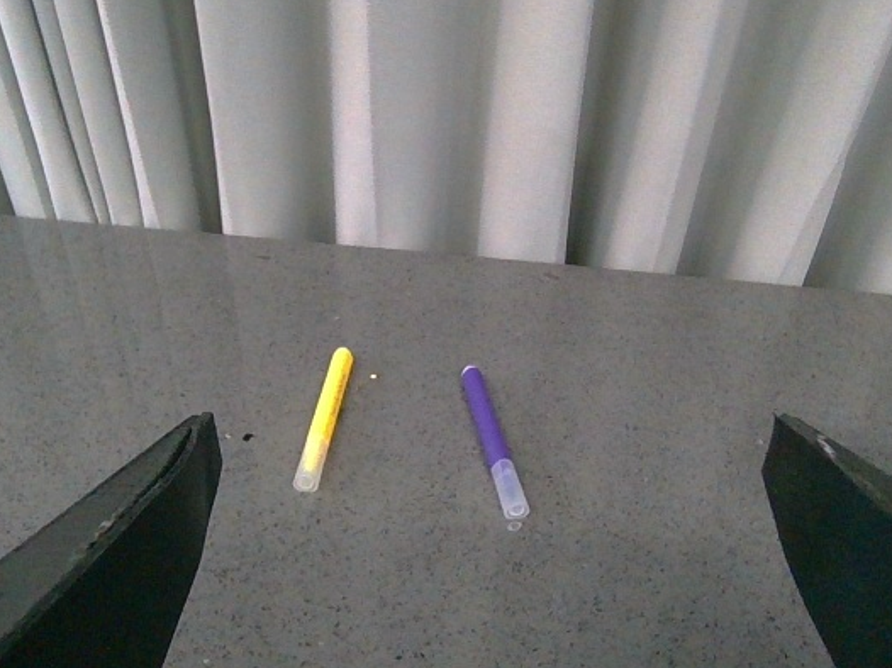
Is the direct distance between the purple pen at pixel (497,455) and the gripper's fingertips at most 200 mm? True or false? Answer: false
is the yellow-green pen at pixel (309,472) farther than 700 mm from the gripper fingertips, measured straight-line? True or false? Answer: false
